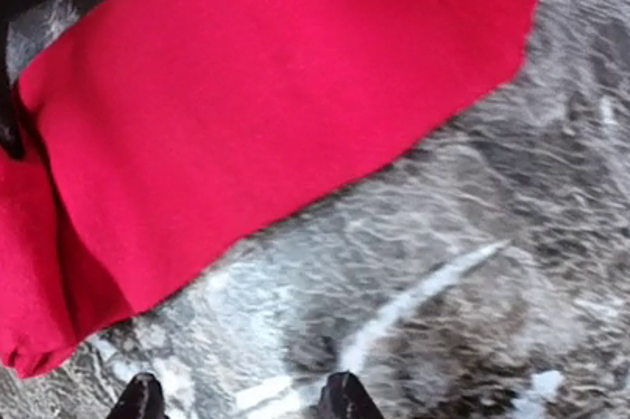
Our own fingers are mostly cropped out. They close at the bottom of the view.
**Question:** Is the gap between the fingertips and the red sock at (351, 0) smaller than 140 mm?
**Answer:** yes

